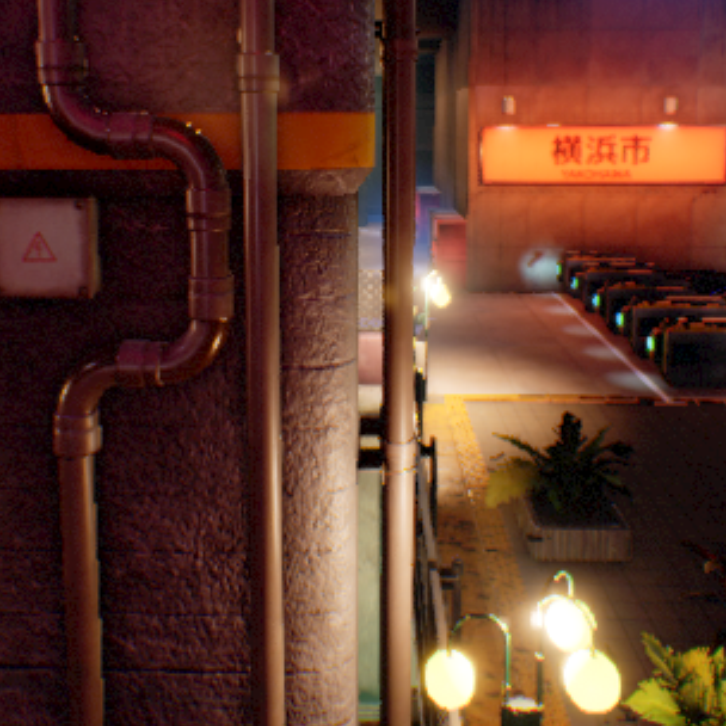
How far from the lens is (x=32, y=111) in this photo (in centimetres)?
413

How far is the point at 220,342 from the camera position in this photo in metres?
4.34

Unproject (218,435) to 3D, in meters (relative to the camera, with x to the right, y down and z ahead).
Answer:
(-0.88, 0.40, 4.79)

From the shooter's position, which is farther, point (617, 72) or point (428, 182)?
point (428, 182)

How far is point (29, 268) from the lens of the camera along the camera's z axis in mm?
4301

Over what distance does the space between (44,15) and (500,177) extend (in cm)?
1828

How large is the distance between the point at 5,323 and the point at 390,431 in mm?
2511

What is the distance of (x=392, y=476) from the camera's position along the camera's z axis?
5344 millimetres

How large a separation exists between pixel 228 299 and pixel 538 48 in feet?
60.9

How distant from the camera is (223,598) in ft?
16.8

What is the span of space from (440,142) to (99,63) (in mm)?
26105

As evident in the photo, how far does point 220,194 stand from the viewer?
403 centimetres

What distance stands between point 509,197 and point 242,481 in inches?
702

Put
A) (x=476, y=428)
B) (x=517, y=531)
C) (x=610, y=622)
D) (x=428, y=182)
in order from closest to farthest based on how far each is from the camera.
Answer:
1. (x=610, y=622)
2. (x=517, y=531)
3. (x=476, y=428)
4. (x=428, y=182)

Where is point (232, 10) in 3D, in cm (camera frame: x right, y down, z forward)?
(-73, -196, 395)

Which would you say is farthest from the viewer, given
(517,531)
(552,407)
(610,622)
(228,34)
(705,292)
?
(705,292)

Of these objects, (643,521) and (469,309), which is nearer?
(643,521)

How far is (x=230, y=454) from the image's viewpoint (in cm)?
483

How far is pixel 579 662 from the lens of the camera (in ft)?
14.8

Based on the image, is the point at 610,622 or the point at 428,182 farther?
the point at 428,182

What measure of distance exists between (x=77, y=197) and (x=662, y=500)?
28.8ft

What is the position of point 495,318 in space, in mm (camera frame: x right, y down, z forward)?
(3267, -1203, 19184)

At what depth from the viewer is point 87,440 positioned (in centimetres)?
448
